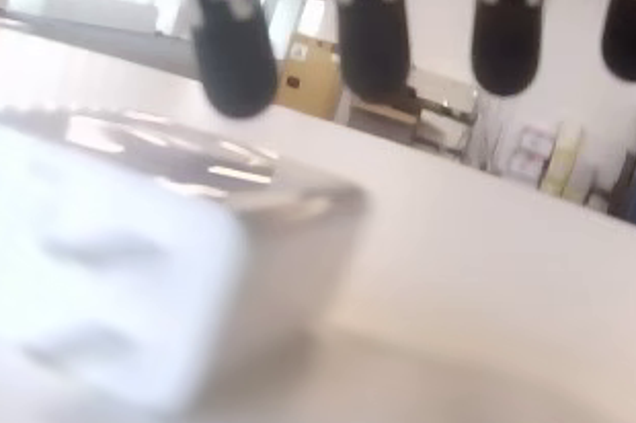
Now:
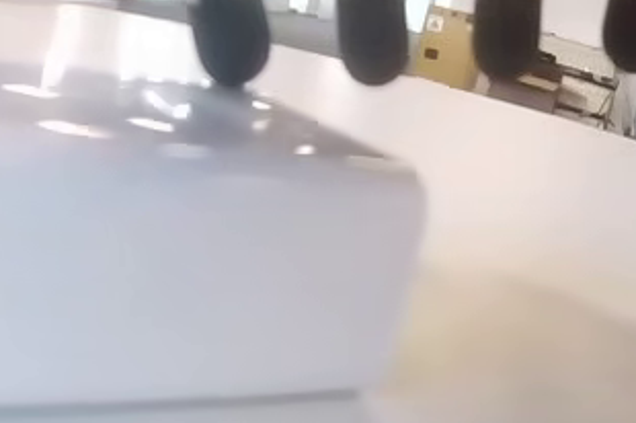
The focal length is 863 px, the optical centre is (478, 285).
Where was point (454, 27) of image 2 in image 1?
[317, 57]
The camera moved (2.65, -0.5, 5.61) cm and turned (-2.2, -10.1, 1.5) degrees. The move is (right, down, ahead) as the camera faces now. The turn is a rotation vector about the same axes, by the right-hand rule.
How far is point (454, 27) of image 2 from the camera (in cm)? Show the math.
In image 1: (317, 57)
Lens distortion: too large to triangulate
Estimated depth ≈ 660.3 cm
